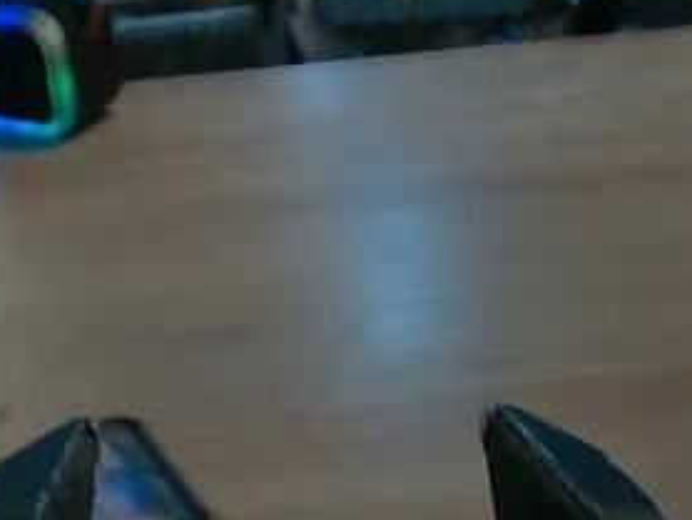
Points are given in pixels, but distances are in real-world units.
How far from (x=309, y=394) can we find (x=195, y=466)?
0.056 metres

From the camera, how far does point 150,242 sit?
1.607 feet

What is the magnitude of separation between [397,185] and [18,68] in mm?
255

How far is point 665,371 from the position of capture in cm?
40.3

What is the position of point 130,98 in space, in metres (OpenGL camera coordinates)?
(-0.138, 0.103, -0.656)

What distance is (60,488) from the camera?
92 millimetres

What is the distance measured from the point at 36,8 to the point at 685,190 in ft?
1.273

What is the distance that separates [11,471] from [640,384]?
336 mm

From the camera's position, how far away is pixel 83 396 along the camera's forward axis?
0.380 meters

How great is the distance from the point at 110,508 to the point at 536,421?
0.242 m

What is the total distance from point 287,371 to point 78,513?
30.2 centimetres

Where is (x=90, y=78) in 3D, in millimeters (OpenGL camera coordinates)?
(-159, 113, -637)

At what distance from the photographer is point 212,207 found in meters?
0.520

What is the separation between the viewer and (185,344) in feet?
1.351

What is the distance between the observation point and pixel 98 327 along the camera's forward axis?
1.389 ft

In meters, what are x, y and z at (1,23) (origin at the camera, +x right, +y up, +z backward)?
(-0.213, 0.147, -0.627)

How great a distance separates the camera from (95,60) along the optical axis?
0.640 metres

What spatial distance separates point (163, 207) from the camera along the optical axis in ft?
1.713
